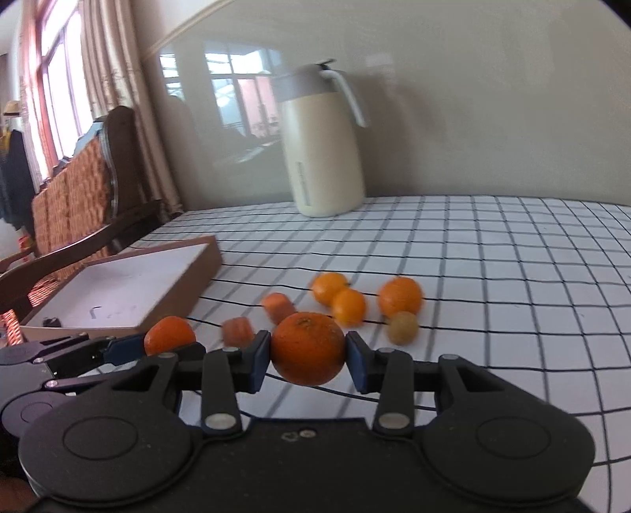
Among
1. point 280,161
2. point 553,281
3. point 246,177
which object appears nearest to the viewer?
point 553,281

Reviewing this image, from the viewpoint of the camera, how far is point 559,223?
31.6cm

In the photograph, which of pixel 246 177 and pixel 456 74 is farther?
pixel 246 177

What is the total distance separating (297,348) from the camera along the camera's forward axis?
0.12m

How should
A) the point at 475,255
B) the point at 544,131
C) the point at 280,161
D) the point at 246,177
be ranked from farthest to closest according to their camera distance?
the point at 246,177 > the point at 280,161 > the point at 544,131 > the point at 475,255

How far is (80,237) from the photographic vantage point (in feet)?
2.81

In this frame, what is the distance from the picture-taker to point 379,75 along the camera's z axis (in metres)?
0.46

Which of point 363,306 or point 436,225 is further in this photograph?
point 436,225

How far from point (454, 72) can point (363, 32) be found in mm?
188

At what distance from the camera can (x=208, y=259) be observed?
1.254 feet

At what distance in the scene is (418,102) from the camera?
0.46 metres

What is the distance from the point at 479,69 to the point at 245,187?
606 mm

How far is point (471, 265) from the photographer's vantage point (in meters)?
0.29

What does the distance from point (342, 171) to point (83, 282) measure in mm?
535

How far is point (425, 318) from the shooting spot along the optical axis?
24.0cm

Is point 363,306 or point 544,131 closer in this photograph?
point 363,306

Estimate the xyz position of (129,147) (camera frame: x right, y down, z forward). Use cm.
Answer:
(-54.7, -36.7, 71.6)

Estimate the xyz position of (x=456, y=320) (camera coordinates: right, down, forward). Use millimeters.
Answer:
(125, 43, 226)

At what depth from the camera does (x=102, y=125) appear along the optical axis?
2.100 feet

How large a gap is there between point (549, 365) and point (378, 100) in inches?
20.31

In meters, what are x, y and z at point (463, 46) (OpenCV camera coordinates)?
(0.274, -0.396, 0.357)

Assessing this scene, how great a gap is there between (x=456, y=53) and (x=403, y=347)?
19.99 inches

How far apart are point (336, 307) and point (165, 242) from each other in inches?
19.83
